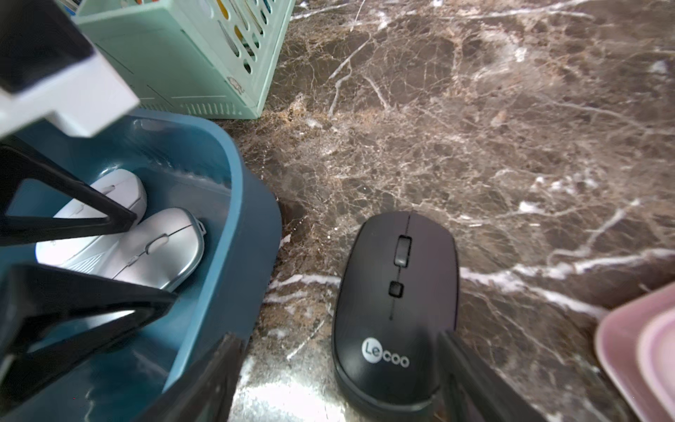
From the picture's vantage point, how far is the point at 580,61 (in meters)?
0.147

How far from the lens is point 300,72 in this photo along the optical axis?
20.7cm

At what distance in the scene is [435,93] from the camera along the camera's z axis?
0.548ft

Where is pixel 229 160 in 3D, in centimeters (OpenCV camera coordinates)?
(-5.0, -2.3, 11.2)

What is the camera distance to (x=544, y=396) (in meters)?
0.110

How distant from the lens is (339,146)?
0.578ft

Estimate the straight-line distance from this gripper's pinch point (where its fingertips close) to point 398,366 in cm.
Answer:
3.0

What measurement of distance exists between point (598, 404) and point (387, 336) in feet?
0.318

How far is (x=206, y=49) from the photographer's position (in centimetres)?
15.0

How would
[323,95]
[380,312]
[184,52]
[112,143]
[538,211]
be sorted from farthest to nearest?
[112,143] → [323,95] → [184,52] → [538,211] → [380,312]

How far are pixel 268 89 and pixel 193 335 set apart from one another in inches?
7.39

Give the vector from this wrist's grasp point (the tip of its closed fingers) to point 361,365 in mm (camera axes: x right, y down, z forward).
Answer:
(11, 14, 11)

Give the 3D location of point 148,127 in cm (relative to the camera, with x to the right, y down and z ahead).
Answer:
(-13.2, -5.6, 16.8)

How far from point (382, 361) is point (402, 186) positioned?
9.5 cm

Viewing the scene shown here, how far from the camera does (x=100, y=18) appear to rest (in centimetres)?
14.1

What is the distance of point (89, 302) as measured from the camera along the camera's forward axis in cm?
10.8

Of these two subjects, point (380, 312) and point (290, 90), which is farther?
point (290, 90)

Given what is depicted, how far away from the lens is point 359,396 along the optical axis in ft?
0.345

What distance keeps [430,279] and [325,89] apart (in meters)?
0.157

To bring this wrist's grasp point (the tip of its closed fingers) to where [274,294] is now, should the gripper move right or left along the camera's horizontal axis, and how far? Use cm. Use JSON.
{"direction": "left", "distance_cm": 4.1}

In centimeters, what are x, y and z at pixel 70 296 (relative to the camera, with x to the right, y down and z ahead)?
(-11.2, 3.4, 10.0)

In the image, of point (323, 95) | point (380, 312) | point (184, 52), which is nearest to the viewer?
point (380, 312)

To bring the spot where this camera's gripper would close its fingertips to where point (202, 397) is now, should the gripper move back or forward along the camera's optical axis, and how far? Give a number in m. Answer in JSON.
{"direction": "back", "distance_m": 0.026}

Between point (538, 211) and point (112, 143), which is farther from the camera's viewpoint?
point (112, 143)

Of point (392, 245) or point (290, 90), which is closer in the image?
point (392, 245)

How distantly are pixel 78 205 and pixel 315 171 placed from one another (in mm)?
194

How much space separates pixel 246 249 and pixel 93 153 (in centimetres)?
22.5
